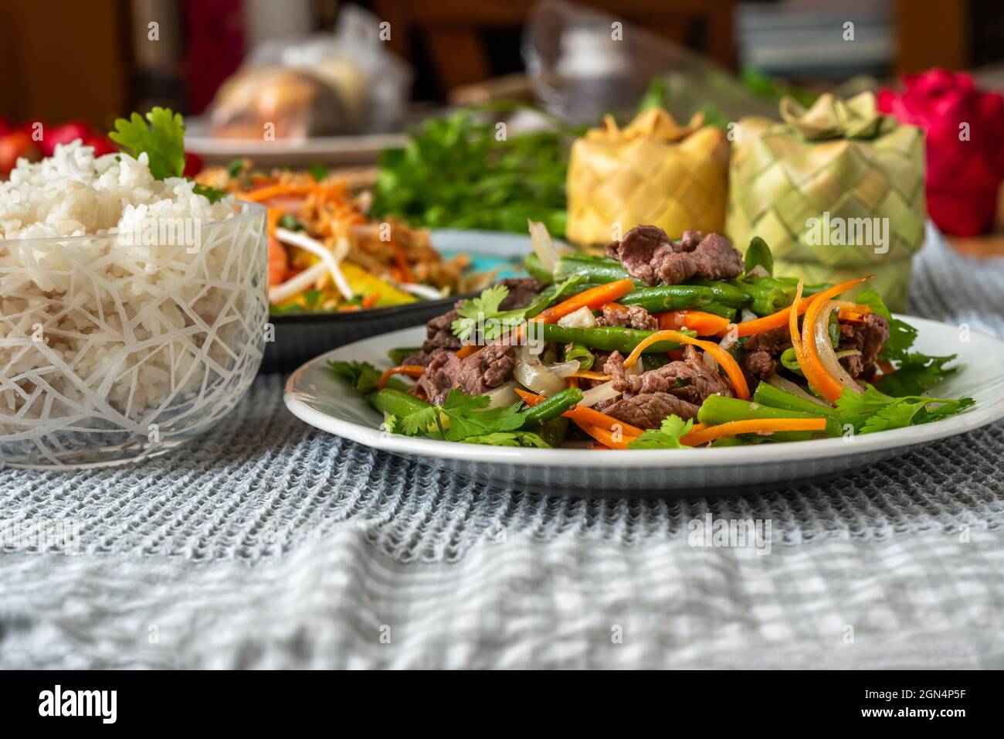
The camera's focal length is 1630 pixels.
The black plate at pixel 341,330 or the green bean at pixel 599,337, which one's closer?
=> The green bean.
How far off is the shredded carrot at pixel 752,428 from whoever took this picture?
=> 497 mm.
Please tell me the depth of the beef stir fry as seen from the camera.
=> 534 mm.
Please report the distance between the lens and point 805,529.
=> 486 mm.
From the camera's point of view, is point 140,324 more than 1000 mm away?
=> No.
Straight-line distance, the black plate at pixel 341,330 to the green bean at pixel 599,337?
=> 150 mm.
How far from the camera would you say point 155,549 is?
=> 482 mm.
What's the depth of point 692,323 in this frame?
=> 532 mm.
